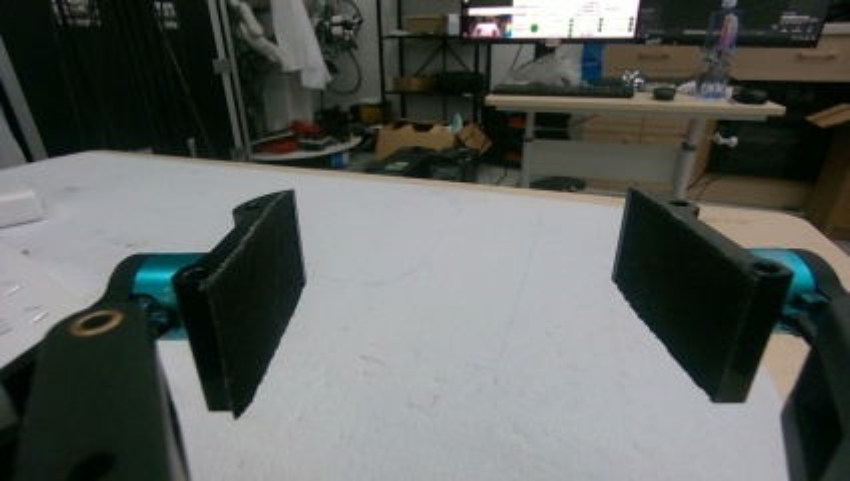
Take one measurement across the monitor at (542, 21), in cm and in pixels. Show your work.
Physical span: about 61.1 cm
Edges: (462, 21), (636, 21)
Apparent span = 636 - 462 = 174 px
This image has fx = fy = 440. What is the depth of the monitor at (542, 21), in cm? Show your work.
Distance from the camera = focal length * physical span / apparent span = 440 * 61.1 / 174 = 154.5 cm
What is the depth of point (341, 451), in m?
0.169
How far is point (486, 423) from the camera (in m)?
0.180
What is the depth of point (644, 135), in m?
2.274
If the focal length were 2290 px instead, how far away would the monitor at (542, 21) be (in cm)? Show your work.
Distance from the camera = focal length * physical span / apparent span = 2290 * 61.1 / 174 = 804.1 cm
